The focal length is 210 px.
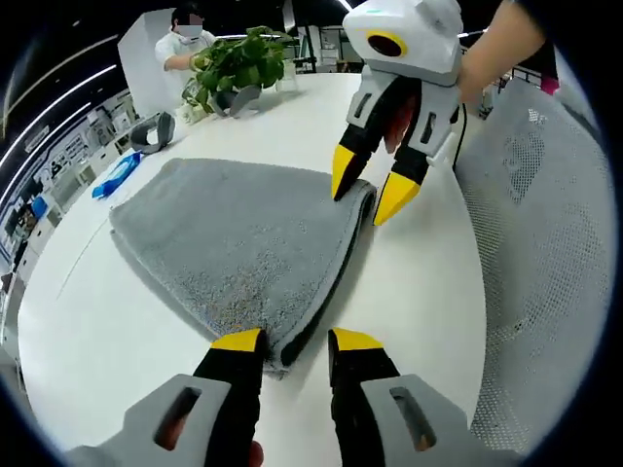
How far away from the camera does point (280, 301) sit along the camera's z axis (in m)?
0.128

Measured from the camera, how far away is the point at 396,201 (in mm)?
141

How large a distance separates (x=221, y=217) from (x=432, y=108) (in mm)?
204

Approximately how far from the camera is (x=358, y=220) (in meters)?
0.163

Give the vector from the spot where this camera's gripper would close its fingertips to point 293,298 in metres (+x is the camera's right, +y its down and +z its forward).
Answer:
(-0.004, -0.011, 0.004)

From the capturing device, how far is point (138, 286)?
158 mm

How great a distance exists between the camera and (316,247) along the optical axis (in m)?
0.153

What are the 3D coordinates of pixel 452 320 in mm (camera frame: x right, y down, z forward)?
(107, 60, 111)

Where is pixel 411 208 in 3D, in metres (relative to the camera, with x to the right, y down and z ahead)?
(0.108, -0.029, 0.187)

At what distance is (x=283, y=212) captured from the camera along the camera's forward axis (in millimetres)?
182

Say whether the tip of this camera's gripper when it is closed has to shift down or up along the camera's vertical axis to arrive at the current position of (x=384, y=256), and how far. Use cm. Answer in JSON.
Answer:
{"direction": "up", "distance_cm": 3.5}

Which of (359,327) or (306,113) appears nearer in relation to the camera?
(359,327)

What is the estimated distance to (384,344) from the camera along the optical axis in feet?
0.366

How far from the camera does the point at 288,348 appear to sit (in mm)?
112

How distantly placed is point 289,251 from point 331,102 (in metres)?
0.521

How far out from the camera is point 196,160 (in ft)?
0.913

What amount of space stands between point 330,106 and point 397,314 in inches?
20.18

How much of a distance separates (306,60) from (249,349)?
2.094 meters

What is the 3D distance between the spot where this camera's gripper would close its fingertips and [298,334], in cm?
1.4

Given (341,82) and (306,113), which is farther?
(341,82)

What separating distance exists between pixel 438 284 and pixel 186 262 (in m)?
0.205

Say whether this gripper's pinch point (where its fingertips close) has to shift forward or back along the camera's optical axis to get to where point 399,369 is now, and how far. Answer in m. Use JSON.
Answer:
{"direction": "back", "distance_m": 0.025}

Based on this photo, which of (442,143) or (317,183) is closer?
(442,143)

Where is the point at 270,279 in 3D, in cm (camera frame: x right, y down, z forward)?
(-2.3, 2.9, 13.9)

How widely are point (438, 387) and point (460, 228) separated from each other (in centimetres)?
15.1

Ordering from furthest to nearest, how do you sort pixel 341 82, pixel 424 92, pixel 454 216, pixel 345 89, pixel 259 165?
pixel 341 82 → pixel 345 89 → pixel 259 165 → pixel 454 216 → pixel 424 92

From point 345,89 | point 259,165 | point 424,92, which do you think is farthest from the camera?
point 345,89
